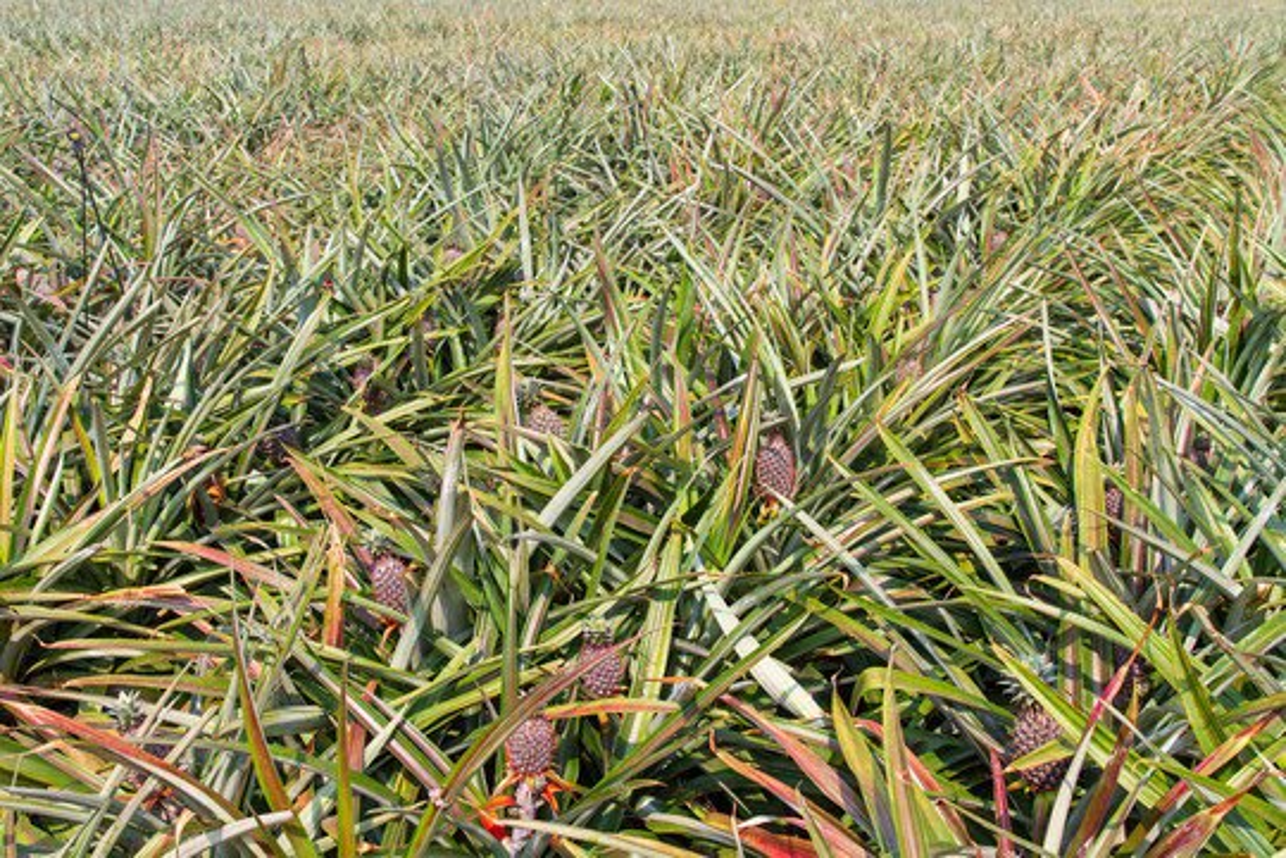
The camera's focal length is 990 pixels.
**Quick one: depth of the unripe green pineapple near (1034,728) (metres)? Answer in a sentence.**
From the lens, the unripe green pineapple near (1034,728) is about 1.40 metres away.

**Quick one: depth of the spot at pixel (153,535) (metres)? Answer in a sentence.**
From the lens, the spot at pixel (153,535) is about 1.85 metres away.

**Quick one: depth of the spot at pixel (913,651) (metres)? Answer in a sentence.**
From the lens, the spot at pixel (913,651) is about 1.59 metres away.

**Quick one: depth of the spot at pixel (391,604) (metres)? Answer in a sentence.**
From the lens, the spot at pixel (391,604) is about 1.64 metres away.

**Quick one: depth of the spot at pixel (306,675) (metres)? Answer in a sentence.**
From the lens, the spot at pixel (306,675) is about 1.53 metres away.

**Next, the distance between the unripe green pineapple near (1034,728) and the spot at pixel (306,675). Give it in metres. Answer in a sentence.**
In the real scene, the unripe green pineapple near (1034,728) and the spot at pixel (306,675) are separated by 1.08 metres, point to point.

